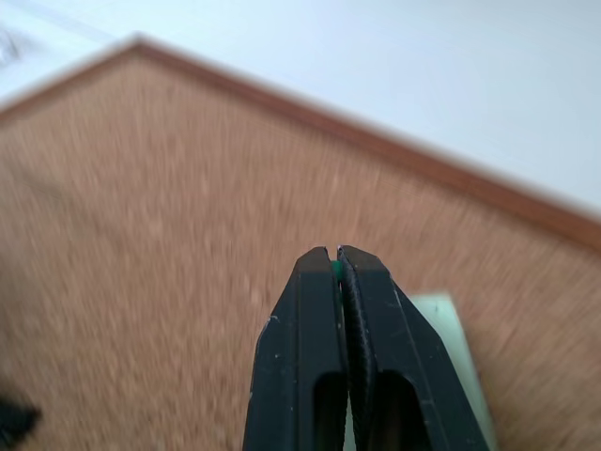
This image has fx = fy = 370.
Verify: pixel (346, 275) has smaller depth from the camera than pixel (166, 353).
=> yes
distance from pixel (68, 428) to pixel (273, 194)? Measure in meters. Round it. Answer in a sentence.
=> It's about 0.10 m.
Compared with pixel (163, 51), is pixel (191, 379) closer to the camera?
=> yes
What's the depth to pixel (534, 398)? Measure in meters. Round it. Tell me briefly.
=> Around 0.10 m.
What's the depth to pixel (273, 194)? Measure in meters. Round it. Tell me briefly.
=> About 0.16 m from the camera.
What's the z-distance of pixel (68, 428) from the camera? Measure in meters. Round it. Answer in a sentence.
=> Its depth is about 0.10 m.
